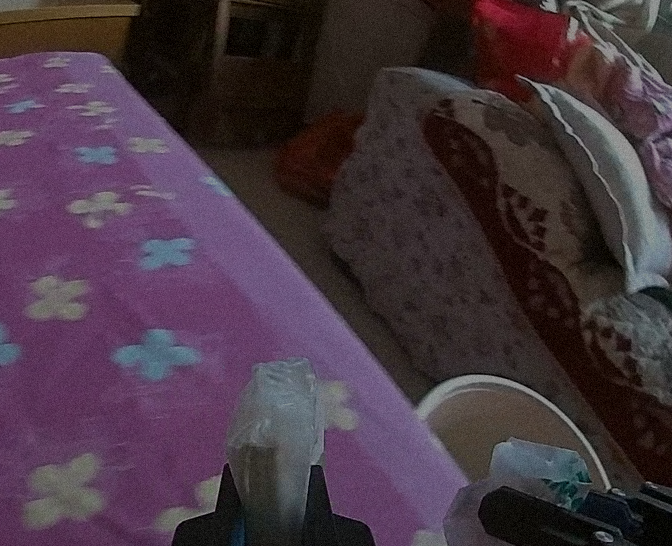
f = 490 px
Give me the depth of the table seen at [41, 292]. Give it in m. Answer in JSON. {"value_m": 0.251}
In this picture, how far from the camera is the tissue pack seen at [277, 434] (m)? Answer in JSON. {"value_m": 0.094}
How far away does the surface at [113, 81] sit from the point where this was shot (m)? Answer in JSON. {"value_m": 0.537}
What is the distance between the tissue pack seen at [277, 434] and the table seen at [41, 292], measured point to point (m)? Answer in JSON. {"value_m": 0.227}
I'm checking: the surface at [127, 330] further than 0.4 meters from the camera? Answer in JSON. {"value": false}
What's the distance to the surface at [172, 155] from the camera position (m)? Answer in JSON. {"value_m": 0.427}
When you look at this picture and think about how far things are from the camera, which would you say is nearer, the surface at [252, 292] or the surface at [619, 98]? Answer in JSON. {"value": "surface at [252, 292]"}
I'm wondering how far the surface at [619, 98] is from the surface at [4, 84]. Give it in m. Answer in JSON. {"value_m": 1.080}
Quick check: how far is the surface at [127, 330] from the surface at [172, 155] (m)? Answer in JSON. {"value_m": 0.226}
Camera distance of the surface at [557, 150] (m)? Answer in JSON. {"value_m": 0.780}
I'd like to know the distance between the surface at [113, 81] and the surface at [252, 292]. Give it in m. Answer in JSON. {"value_m": 0.406}
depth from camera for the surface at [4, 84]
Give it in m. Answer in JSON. {"value_m": 0.461}
